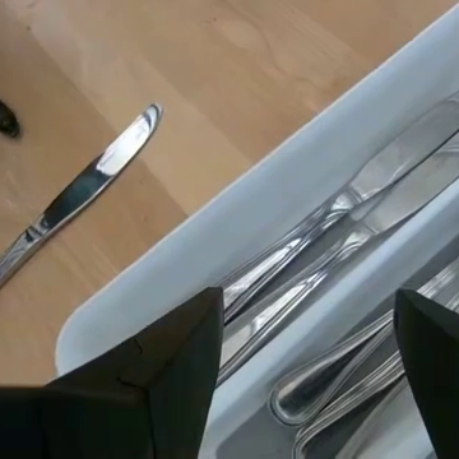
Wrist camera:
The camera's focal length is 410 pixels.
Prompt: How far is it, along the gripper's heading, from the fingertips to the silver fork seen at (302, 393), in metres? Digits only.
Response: 0.049

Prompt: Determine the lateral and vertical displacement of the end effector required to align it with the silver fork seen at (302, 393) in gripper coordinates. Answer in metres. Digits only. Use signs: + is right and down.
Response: 0.003, 0.074

